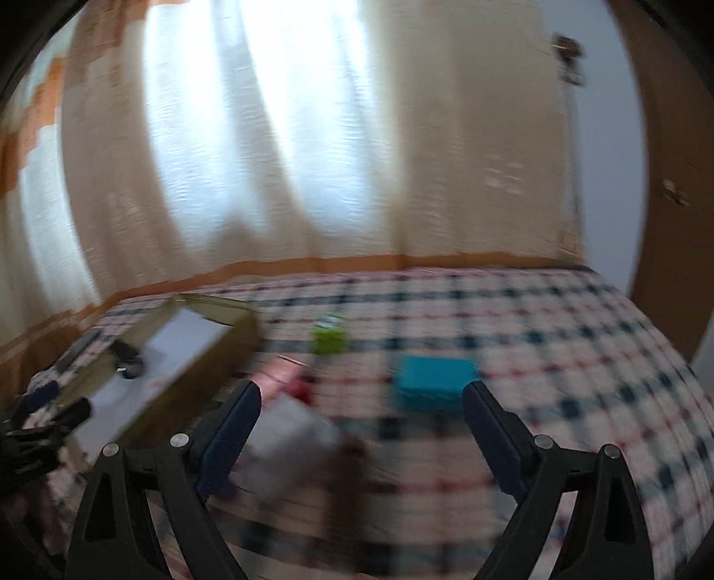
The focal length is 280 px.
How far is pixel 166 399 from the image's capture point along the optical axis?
194mm

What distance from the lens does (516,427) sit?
7.0cm

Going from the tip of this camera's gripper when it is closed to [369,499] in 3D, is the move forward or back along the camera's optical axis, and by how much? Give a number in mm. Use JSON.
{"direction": "forward", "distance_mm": 25}

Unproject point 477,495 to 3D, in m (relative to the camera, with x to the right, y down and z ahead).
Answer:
(0.080, 0.128, 0.142)

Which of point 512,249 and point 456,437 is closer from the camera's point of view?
point 456,437

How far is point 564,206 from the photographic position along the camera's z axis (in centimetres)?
35.7

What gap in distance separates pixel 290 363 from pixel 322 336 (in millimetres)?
45

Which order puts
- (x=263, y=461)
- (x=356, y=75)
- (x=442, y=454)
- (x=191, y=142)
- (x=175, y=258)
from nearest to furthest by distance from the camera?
(x=263, y=461)
(x=442, y=454)
(x=356, y=75)
(x=191, y=142)
(x=175, y=258)

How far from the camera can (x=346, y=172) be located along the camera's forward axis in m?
0.376

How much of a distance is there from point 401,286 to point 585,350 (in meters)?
0.279

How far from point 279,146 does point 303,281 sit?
0.239 metres

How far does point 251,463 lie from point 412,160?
1.362 feet

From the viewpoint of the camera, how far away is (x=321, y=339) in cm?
28.7

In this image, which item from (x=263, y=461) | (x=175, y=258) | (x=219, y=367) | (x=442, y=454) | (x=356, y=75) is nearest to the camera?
(x=263, y=461)

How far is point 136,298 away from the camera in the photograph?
558mm

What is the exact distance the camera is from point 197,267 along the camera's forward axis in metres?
0.498

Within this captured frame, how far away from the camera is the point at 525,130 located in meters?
0.296

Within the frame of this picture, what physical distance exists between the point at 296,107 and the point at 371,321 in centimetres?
33.9

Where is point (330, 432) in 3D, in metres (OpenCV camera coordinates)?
(-0.021, 0.090, 0.182)

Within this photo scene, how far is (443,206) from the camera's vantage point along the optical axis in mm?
396

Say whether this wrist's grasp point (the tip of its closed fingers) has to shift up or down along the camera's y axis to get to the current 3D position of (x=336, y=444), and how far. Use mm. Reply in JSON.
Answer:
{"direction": "down", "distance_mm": 63}

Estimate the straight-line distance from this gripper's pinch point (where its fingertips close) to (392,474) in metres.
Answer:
0.095

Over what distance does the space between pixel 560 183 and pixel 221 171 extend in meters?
0.598

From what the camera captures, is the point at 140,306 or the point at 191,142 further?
the point at 140,306

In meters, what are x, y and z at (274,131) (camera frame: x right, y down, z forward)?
(-0.135, -0.278, 0.352)

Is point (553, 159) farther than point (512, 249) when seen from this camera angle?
No

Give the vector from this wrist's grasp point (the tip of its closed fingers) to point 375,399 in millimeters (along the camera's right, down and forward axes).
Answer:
(13, 46, 106)
